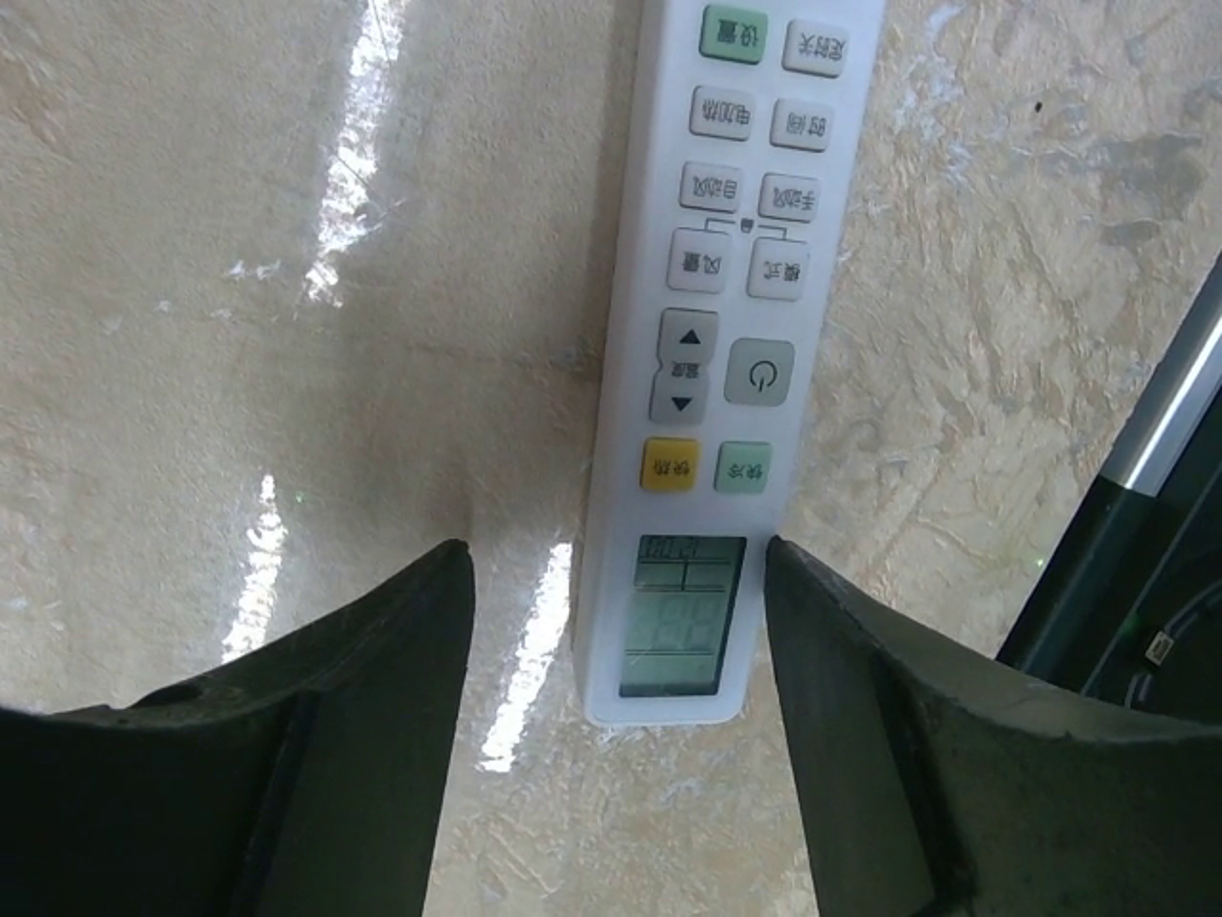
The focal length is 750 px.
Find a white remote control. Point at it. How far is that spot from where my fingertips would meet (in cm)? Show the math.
Where the fingertips would meet: at (619, 560), depth ≈ 14.9 cm
White remote control: at (749, 104), depth ≈ 12.0 cm
Ahead = object depth - fingertip depth = 12.0 - 14.9 = -2.9 cm
Right of the fingertips ≈ 2.1 cm
Down from the fingertips ≈ -7.7 cm
Total distance = √(ahead² + right² + down²) = √((-2.9)² + 2.1² + (-7.7)²) = 8.5 cm
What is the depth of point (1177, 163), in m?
0.153
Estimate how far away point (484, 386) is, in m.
0.147
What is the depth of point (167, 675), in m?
0.158
